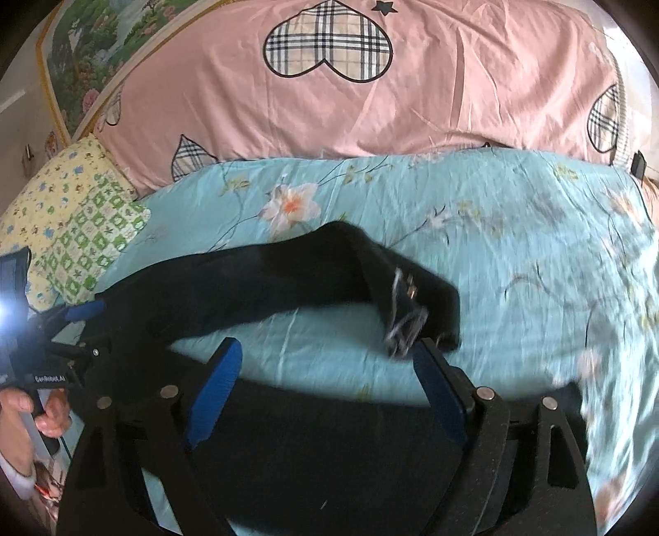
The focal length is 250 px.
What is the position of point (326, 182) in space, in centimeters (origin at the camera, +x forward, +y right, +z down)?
(34.7, -0.2, -12.9)

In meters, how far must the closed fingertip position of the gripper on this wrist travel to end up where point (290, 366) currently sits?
0.091

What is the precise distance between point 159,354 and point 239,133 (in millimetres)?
393

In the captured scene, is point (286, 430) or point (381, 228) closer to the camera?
point (286, 430)

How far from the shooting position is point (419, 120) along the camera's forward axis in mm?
324

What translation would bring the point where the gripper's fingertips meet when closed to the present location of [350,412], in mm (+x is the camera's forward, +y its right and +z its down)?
(26, 14, 59)

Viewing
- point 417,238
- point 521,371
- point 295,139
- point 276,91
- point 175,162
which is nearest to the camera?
point 521,371

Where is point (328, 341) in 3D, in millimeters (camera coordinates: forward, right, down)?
(207, 1, 57)

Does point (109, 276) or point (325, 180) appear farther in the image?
point (109, 276)

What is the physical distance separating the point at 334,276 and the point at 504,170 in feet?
0.887

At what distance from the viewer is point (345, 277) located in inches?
8.96

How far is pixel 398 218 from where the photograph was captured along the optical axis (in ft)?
0.871

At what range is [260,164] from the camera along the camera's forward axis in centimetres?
41.5

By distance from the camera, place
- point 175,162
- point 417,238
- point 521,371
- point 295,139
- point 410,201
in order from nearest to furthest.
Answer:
point 521,371
point 417,238
point 410,201
point 295,139
point 175,162

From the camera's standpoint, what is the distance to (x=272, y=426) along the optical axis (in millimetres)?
161

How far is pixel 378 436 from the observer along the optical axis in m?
0.137

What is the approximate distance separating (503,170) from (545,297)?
0.641 ft

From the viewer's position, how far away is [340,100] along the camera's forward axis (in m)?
0.336

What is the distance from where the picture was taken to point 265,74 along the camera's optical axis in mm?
311

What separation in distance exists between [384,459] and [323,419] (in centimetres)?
5.1

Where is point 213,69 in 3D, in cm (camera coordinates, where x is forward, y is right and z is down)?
(30.0, -19.9, -35.1)

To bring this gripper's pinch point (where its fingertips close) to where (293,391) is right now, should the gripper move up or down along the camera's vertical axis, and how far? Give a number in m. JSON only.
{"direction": "down", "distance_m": 0.056}

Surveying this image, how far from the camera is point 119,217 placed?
458 millimetres

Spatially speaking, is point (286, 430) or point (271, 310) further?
point (271, 310)

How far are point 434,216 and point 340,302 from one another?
0.136m

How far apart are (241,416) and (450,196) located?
309mm

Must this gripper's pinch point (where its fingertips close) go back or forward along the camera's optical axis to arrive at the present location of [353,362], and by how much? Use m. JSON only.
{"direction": "forward", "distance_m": 0.058}
